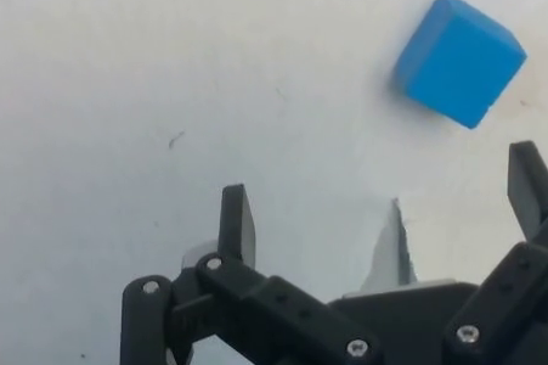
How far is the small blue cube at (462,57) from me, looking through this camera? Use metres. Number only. 0.404
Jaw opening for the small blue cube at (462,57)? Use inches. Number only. 2.4
